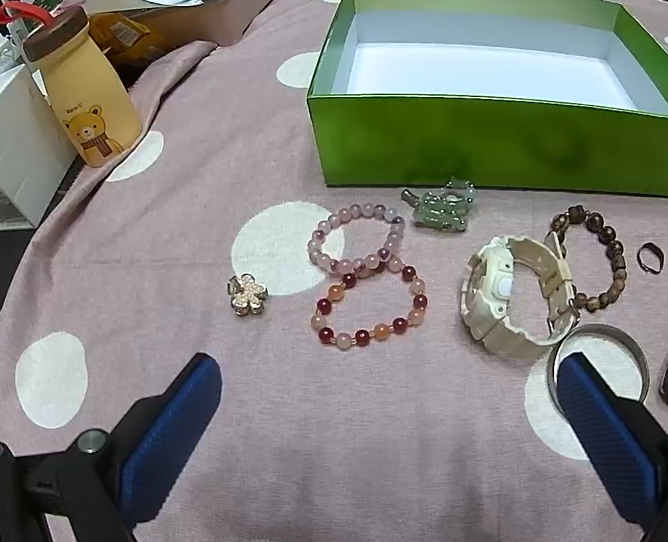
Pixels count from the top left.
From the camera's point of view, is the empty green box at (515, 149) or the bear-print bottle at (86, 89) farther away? the bear-print bottle
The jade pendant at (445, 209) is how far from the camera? 24.3cm
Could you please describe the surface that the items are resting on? Pinkish cloth with white dots
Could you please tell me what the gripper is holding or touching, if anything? The gripper isn't holding anything.
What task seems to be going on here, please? Sorting or packing jewelry
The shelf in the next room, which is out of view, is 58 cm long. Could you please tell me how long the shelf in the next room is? 58 cm
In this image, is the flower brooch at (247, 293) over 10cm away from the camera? yes
